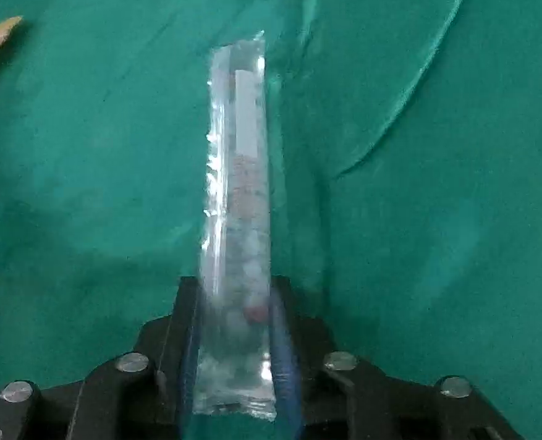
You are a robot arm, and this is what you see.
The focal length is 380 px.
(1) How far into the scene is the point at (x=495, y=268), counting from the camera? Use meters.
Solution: 0.138
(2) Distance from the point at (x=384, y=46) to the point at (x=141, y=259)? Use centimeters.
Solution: 16.0
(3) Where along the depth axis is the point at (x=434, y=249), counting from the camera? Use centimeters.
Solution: 14.6
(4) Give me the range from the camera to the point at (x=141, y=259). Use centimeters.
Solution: 16.6
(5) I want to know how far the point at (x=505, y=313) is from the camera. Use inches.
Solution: 5.2
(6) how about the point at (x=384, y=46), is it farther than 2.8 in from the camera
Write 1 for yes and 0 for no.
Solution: 1
